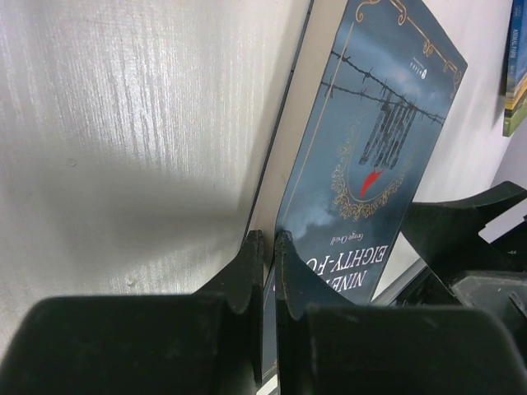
The Euclidean distance from the gripper fingertips to the book located at (380,70) is 8.9 centimetres.
